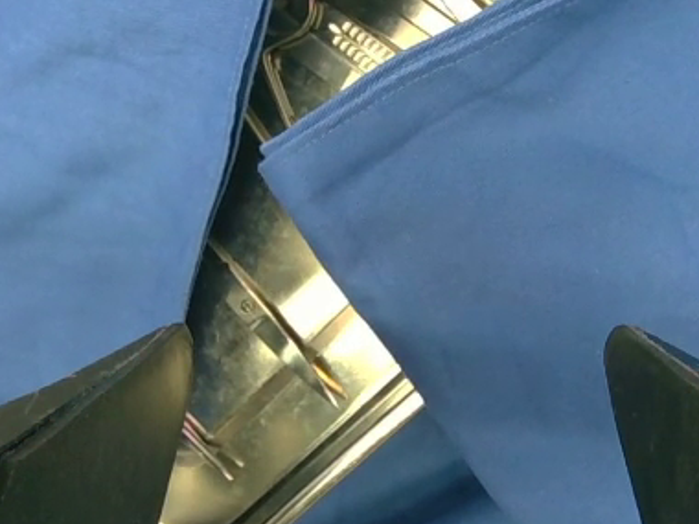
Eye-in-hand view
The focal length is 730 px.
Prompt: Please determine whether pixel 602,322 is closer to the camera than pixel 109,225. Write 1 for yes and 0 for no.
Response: 1

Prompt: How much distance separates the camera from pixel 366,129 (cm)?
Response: 17.1 centimeters

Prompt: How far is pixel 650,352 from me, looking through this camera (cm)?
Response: 12.3 centimeters

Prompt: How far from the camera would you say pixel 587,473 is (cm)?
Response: 17.9 centimeters

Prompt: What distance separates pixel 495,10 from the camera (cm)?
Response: 15.8 centimeters

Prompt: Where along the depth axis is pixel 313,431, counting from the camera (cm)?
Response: 26.6 centimeters

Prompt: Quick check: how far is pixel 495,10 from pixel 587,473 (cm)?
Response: 11.5 centimeters

